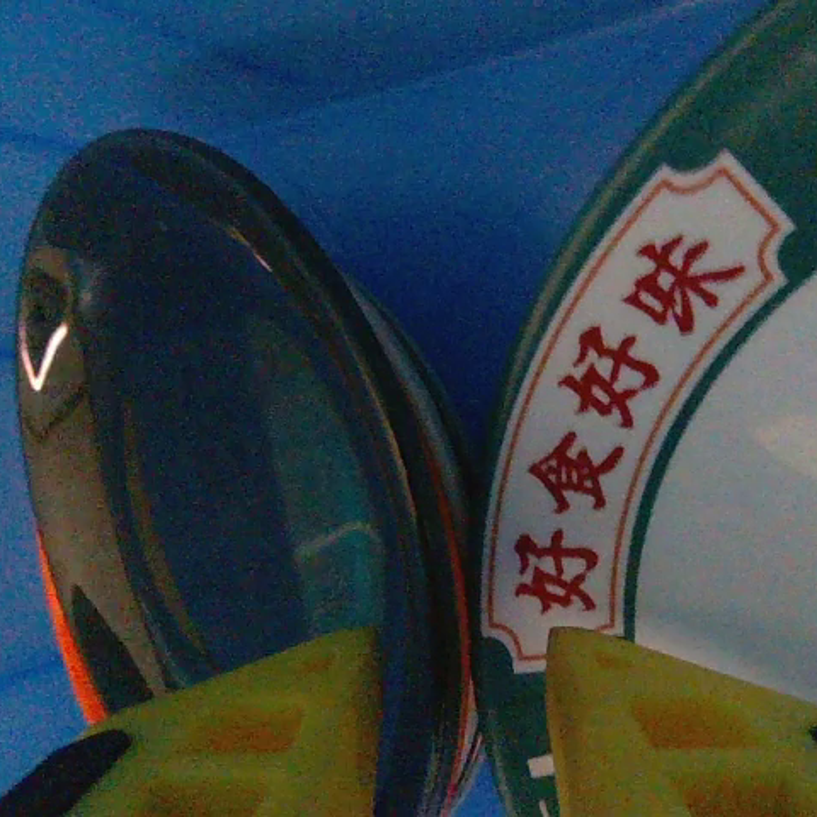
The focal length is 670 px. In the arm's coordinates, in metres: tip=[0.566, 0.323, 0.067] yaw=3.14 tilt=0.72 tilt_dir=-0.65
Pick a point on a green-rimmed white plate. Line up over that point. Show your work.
Green-rimmed white plate: at (792, 428)
Where the gripper would land: (463, 662)
Offset right in the picture: about 0.038 m
Offset up in the picture: about 0.032 m
Picture right, in the arm's axes = (cos(yaw), sin(yaw)) = (cos(3.14), sin(3.14)) = (-1.000, 0.002)
Picture up, in the arm's axes = (-sin(yaw), cos(yaw)) = (-0.002, -1.000)
Move = offset right * picture right + offset up * picture up = 0.038 * (-1.000, 0.002) + 0.032 * (-0.002, -1.000) = (-0.038, -0.032) m
New position = tip + move = (0.566, 0.323) + (-0.038, -0.032) = (0.528, 0.291) m
Distance to move = sqrt((-0.038)^2 + (-0.032)^2) = 0.050 m
Already lined up (within 0.02 m)? 0.050 >= 0.02, so no
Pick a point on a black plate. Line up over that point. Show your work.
Black plate: at (213, 441)
Where the gripper would land: (463, 662)
Offset right in the picture: about -0.067 m
Offset up in the picture: about 0.028 m
Picture right, in the arm's axes = (cos(yaw), sin(yaw)) = (cos(3.14), sin(3.14)) = (-1.000, 0.002)
Picture up, in the arm's axes = (-sin(yaw), cos(yaw)) = (-0.002, -1.000)
Move = offset right * picture right + offset up * picture up = -0.067 * (-1.000, 0.002) + 0.028 * (-0.002, -1.000) = (0.067, -0.028) m
New position = tip + move = (0.566, 0.323) + (0.067, -0.028) = (0.633, 0.295) m
Distance to move = sqrt(0.067^2 + (-0.028)^2) = 0.073 m
Already lined up (within 0.02 m)? 0.073 >= 0.02, so no
